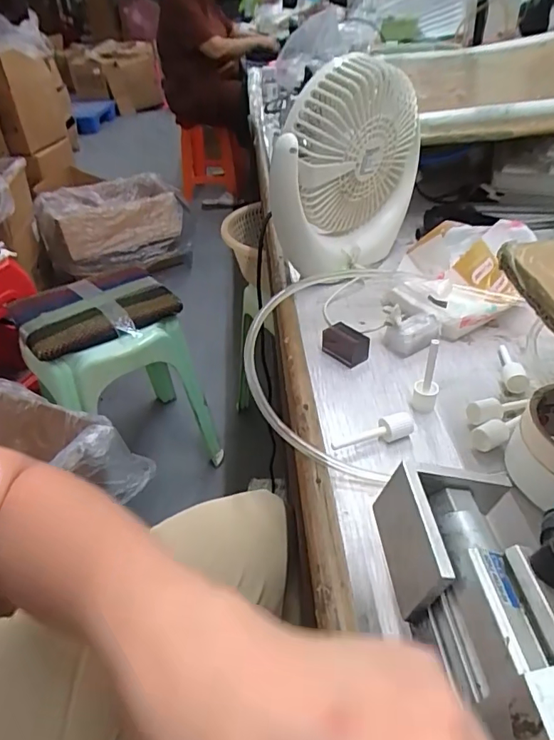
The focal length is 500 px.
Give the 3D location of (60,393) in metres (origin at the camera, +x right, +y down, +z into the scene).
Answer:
(-0.435, 0.047, 1.012)

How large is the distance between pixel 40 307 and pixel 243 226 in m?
0.494

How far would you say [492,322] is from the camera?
50.6 cm

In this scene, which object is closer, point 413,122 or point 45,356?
point 413,122

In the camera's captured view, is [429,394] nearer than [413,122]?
Yes

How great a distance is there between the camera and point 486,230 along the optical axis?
0.521 m

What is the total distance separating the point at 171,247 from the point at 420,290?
177.2 cm

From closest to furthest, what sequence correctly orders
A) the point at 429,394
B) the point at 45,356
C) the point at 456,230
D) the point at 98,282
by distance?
1. the point at 429,394
2. the point at 456,230
3. the point at 45,356
4. the point at 98,282

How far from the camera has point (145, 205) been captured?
6.935ft

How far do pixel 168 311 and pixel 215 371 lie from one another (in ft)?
3.092

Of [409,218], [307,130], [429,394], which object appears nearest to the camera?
[429,394]

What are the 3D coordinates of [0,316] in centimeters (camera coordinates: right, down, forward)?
(-66.7, -12.8, 121.0)

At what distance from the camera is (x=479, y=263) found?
0.497 metres

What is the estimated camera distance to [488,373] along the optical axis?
1.462ft

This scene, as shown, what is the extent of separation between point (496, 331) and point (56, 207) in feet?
6.429

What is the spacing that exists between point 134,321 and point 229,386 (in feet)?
3.250

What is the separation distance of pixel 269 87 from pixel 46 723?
1498 millimetres

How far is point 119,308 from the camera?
1044 millimetres

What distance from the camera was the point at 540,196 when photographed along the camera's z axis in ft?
2.381

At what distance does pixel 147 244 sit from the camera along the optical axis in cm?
209.3

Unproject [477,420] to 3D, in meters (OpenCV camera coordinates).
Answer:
(0.154, 0.039, 0.386)

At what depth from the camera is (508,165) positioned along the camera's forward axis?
0.771m
